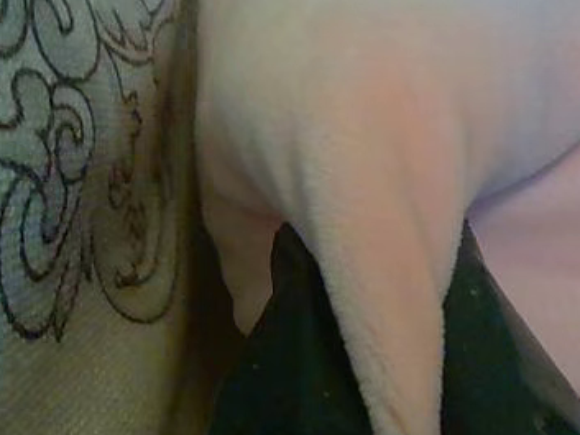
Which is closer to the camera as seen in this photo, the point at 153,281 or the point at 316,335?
the point at 316,335

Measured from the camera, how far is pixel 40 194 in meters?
0.093

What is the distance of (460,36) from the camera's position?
0.082m

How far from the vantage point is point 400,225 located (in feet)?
0.209

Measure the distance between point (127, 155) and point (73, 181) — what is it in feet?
0.060

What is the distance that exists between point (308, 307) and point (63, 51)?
0.192ft

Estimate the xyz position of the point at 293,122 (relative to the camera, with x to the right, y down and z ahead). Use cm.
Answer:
(0.0, -1.1, 7.3)

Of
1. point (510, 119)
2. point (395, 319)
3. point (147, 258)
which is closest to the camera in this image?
point (395, 319)

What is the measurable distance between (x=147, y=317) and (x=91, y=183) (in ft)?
0.104

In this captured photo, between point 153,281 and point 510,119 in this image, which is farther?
point 153,281

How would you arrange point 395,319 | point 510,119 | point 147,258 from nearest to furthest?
point 395,319 → point 510,119 → point 147,258

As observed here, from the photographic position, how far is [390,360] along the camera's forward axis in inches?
2.39

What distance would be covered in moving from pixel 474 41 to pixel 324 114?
2.6 cm

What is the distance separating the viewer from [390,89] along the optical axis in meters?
0.071

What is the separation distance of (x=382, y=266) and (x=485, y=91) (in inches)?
1.20

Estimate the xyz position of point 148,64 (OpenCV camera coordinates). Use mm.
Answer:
(-26, -29, 125)

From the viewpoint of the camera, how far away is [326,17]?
0.294 feet

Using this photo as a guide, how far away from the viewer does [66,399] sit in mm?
103

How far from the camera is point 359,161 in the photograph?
0.065 meters

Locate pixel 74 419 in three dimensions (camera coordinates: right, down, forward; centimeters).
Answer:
(-3.2, 3.0, 10.4)

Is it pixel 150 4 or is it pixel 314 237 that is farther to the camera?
pixel 150 4

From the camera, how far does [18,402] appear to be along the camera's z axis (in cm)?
9.1

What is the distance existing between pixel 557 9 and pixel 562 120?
1.8cm
